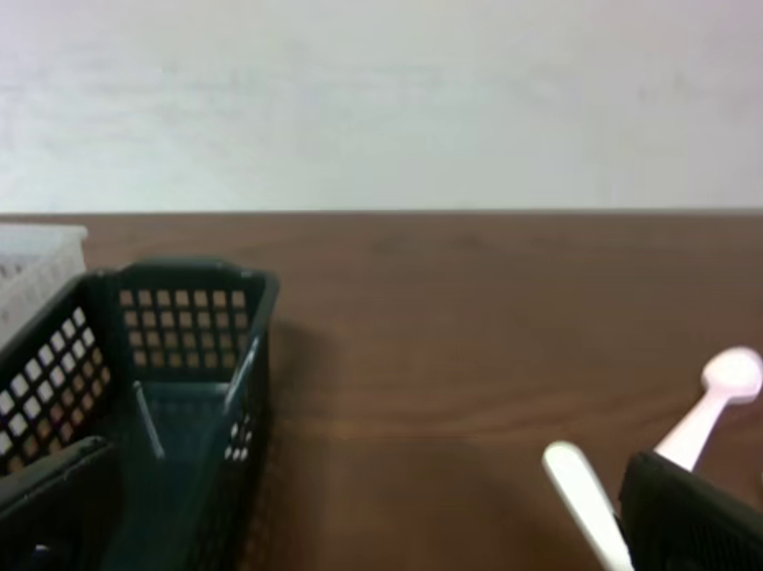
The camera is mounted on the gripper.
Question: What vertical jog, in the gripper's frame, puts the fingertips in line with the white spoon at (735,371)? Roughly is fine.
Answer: 13 centimetres down

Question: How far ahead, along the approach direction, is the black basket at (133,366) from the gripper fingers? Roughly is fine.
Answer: 23 centimetres

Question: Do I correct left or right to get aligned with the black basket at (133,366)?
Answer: left

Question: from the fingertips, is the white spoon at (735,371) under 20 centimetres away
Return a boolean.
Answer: false

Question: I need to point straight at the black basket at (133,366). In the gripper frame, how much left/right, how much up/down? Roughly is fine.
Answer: 16 centimetres left and 12 centimetres down

